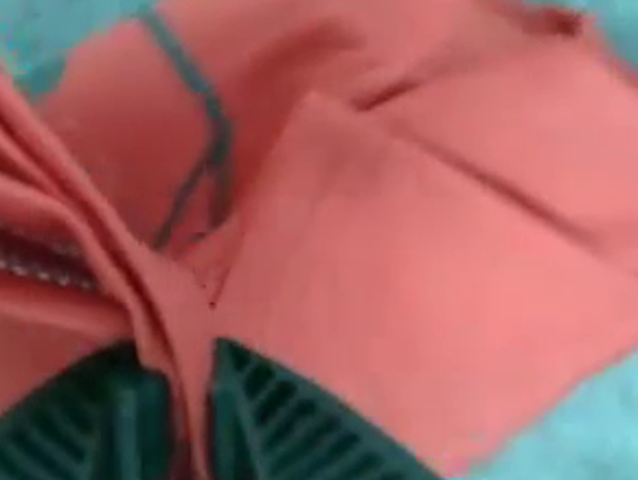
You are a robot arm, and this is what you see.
1. camera to point (132, 286) distance pls
5.0 in.
2. So how far away from us is the red shirt near (417, 240) in this picture?
7.2 in.
3. Please tell me the depth of point (630, 340) as seen from the camera.
7.4 in.
